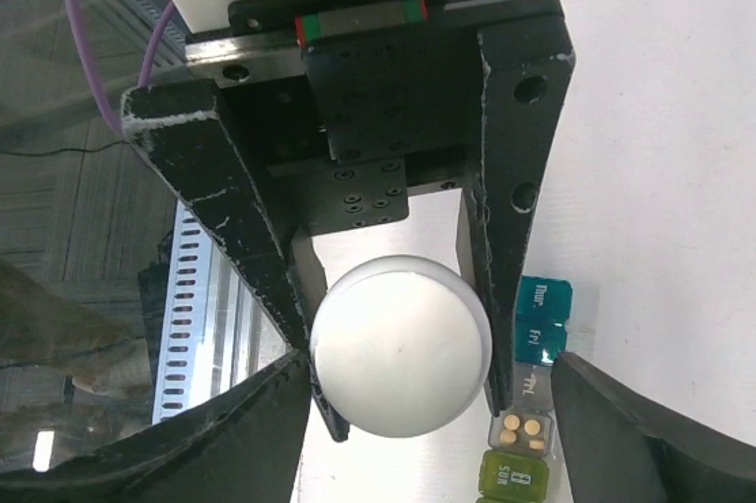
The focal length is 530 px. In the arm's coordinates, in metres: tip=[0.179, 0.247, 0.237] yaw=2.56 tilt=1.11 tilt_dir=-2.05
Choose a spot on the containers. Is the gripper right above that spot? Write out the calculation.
Containers: pixel (513, 475)
Where the gripper would land: (432, 362)
Gap right in the image ~ 0.010 m
Gap up in the image ~ -0.051 m
Image right, in the arm's axes = (cos(yaw), sin(yaw)) = (cos(2.56), sin(2.56)) = (-0.836, 0.549)
Image up, in the arm's axes = (-sin(yaw), cos(yaw)) = (-0.549, -0.836)
Move = gap right * image right + gap up * image up = 0.010 * (-0.836, 0.549) + (-0.051) * (-0.549, -0.836) = (0.020, 0.048) m
Target = tip + move = (0.179, 0.247) + (0.020, 0.048) = (0.199, 0.295) m
Length of the move = sqrt(0.020**2 + 0.048**2) = 0.052 m
Lined up (within 0.02 m)? 0.052 >= 0.02, so no
